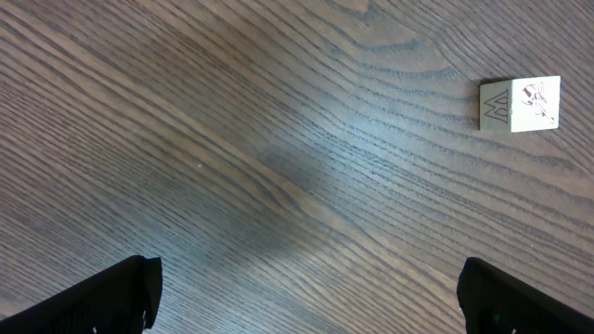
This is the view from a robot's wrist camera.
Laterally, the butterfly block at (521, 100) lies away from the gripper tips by 13 centimeters right.
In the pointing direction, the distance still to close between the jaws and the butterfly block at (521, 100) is 10 centimeters.
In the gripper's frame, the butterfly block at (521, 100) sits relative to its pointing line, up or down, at 3 centimeters up.
